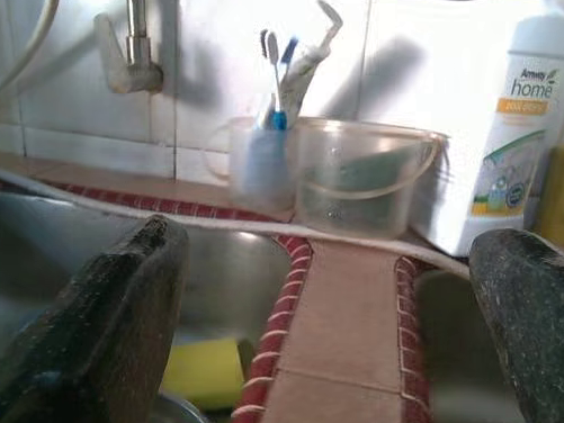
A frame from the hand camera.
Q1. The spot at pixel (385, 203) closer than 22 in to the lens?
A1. Yes.

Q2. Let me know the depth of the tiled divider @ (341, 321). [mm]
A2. The tiled divider @ (341, 321) sits about 274 mm away.

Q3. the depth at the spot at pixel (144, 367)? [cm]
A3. That's 7.6 cm.

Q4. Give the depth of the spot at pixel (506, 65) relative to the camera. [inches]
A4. Roughly 12.4 in.

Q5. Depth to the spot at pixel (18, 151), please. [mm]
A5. Close to 534 mm.

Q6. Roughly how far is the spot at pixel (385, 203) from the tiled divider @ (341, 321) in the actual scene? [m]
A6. Approximately 0.119 m.

